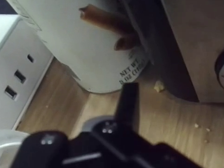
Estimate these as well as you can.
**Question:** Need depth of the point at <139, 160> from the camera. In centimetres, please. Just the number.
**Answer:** 9.3

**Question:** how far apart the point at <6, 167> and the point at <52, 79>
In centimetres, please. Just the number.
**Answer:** 9.4

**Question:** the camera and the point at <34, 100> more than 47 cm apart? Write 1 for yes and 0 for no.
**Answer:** 0

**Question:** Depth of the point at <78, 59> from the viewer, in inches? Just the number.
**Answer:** 8.9

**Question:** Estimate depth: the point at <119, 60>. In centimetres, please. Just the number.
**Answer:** 23.3

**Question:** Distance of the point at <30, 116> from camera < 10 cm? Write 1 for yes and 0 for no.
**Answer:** 0

